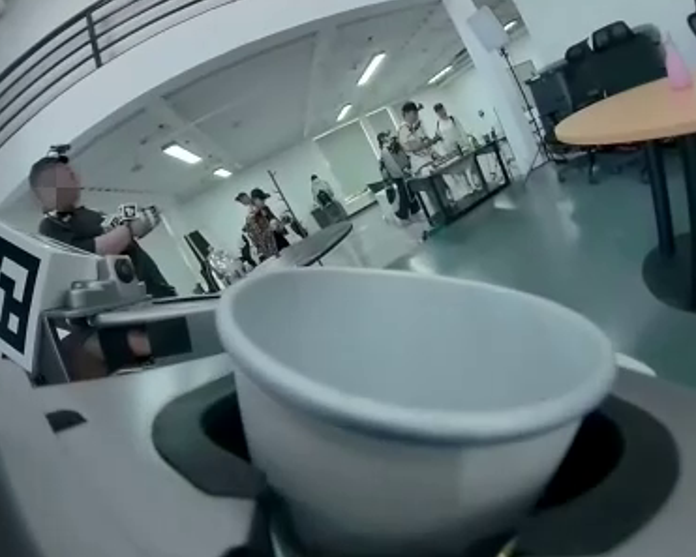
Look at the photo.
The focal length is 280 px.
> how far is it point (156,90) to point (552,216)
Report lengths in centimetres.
roughly 339.4 centimetres
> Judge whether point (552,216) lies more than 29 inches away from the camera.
yes
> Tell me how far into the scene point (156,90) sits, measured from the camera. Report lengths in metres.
roughly 1.920 metres
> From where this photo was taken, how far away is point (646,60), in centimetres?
roughly 93.1 centimetres
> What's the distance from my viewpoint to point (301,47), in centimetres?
roughly 262.3 centimetres
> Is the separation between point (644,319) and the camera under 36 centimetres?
no
